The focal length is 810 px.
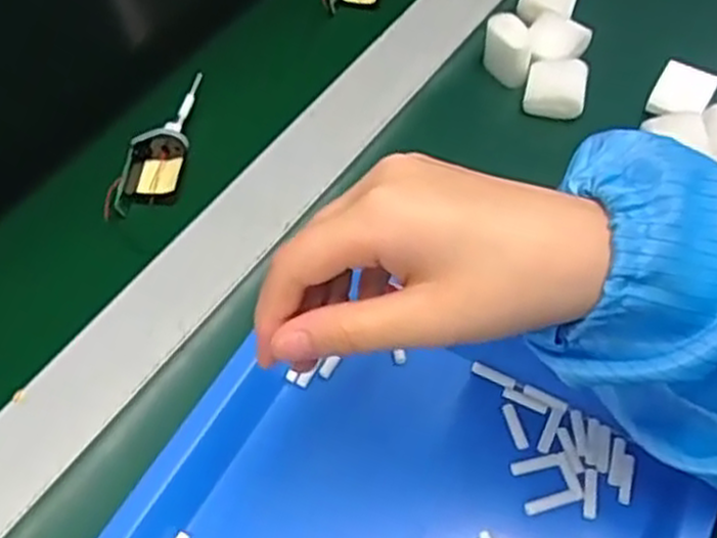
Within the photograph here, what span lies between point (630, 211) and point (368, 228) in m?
0.088

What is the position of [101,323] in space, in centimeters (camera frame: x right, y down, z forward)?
(-13.5, 2.9, 42.9)

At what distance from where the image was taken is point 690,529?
35.1 cm

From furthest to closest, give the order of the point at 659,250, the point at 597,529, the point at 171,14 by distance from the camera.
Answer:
the point at 171,14, the point at 597,529, the point at 659,250

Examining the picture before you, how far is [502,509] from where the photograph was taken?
370mm

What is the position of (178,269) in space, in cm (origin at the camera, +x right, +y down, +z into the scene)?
(-9.9, 0.0, 44.8)

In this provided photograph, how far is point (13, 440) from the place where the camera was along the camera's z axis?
0.399 m

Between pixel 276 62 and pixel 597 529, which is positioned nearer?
pixel 597 529

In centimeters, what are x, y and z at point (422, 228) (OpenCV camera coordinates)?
(2.1, -1.3, 25.9)

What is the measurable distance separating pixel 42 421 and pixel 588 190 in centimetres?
28.3

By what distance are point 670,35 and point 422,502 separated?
48.4cm

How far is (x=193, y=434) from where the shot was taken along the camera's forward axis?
377mm

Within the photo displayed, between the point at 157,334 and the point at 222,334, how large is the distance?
0.034 meters

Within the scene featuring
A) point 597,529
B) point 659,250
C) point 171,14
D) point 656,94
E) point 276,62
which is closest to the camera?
point 659,250

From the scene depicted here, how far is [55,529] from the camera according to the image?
378mm

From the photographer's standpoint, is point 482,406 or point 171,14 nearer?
point 482,406

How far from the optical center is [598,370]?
28.4cm

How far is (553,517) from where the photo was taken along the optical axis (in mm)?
366

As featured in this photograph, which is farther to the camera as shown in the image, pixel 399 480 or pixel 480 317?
pixel 399 480

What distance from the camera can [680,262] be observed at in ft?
0.864

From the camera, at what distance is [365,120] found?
515 mm

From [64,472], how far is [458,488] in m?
0.187
